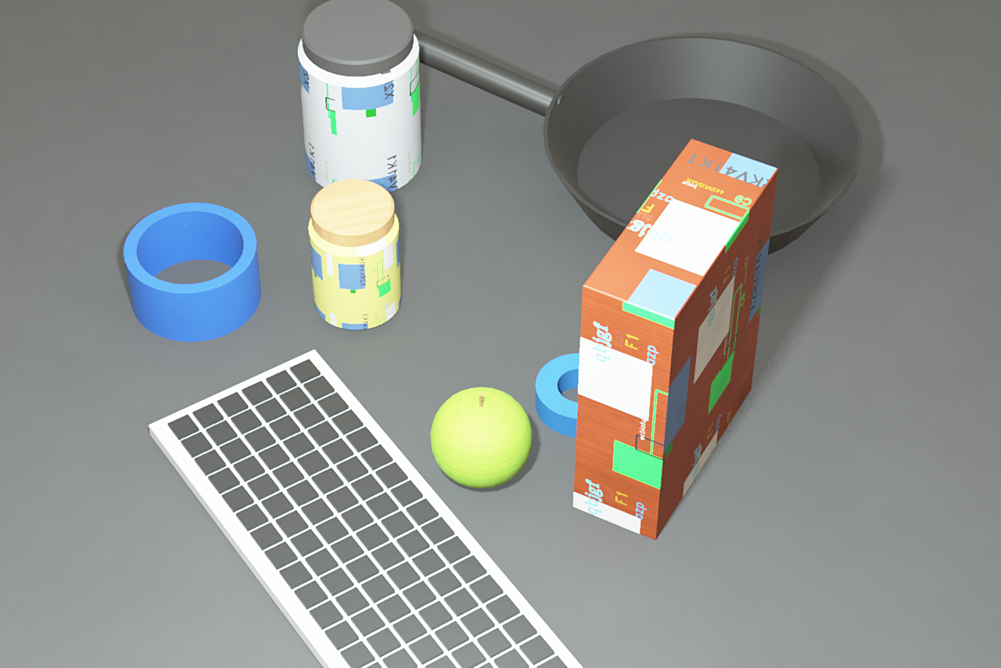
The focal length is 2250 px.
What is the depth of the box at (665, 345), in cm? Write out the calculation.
Actual size ≈ 25.9 cm
Endpoints: (642, 534), (691, 139)
Size in pixels = √((691 − 642)² + (534 − 139)²) = 398 px
Distance from the camera = focal length × actual size ÷ size in pixels = 2250 × 25.9 ÷ 398 = 146.4 cm
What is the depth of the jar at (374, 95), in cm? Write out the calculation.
Actual size ≈ 8.7 cm
Endpoints: (301, 97), (419, 94)
Size in pixels = √((419 − 301)² + (97 − 94)²) = 118 px
Distance from the camera = focal length × actual size ÷ size in pixels = 2250 × 8.7 ÷ 118 = 165.9 cm
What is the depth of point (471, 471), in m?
1.47
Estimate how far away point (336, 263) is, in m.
1.56
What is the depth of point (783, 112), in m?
1.76
